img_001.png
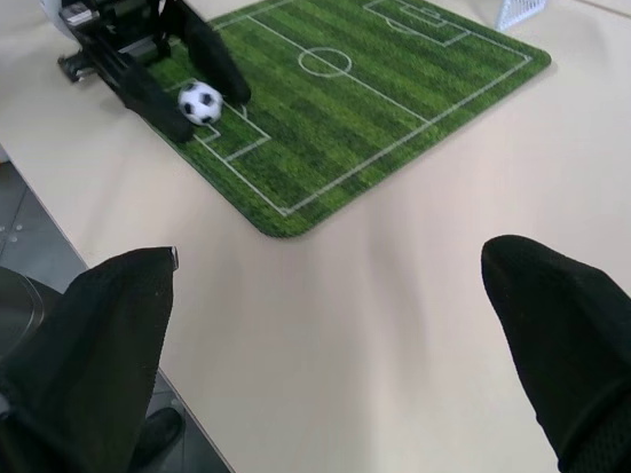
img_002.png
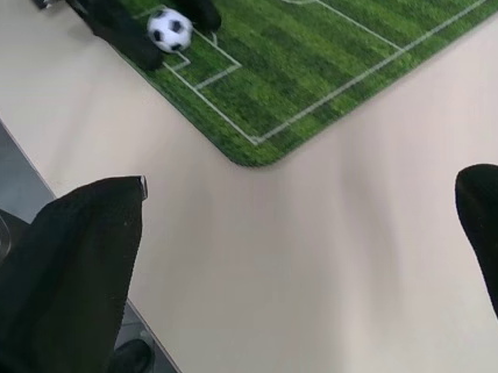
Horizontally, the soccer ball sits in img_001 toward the left.
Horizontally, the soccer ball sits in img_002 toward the left.
